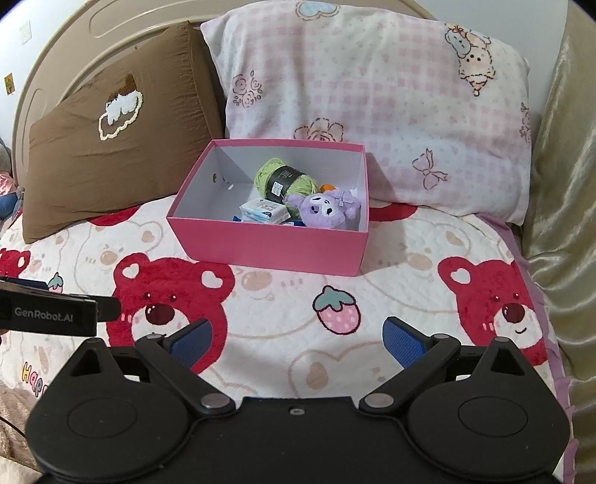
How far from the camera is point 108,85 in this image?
0.396 metres

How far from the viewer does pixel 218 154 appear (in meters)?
0.488

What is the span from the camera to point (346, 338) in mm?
371

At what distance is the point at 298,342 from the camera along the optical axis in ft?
1.227

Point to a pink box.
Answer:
[268,246]

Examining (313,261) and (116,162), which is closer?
(313,261)

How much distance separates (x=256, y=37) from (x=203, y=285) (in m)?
0.431

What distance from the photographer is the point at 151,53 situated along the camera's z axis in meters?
0.370

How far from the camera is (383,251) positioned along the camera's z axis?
454mm

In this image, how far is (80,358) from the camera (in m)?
0.065

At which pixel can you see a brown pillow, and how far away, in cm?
(112, 149), 44.6 cm

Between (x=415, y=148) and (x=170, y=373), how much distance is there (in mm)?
511

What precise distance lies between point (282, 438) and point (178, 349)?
6.2 cm

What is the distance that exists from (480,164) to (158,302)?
0.628 meters

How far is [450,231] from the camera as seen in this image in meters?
0.469

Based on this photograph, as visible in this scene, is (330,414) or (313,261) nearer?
(330,414)

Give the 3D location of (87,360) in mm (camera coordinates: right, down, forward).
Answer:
(-69, 34, 68)

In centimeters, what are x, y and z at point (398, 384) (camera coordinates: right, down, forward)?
(2.7, 3.3, 6.3)

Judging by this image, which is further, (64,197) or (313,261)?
(64,197)

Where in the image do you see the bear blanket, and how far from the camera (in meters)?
(283, 309), 0.405 meters

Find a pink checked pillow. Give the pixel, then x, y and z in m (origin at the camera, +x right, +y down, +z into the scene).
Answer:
(373, 104), at (0.136, -0.269, 0.420)

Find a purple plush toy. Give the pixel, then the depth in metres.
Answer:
(328, 210), 0.412 metres
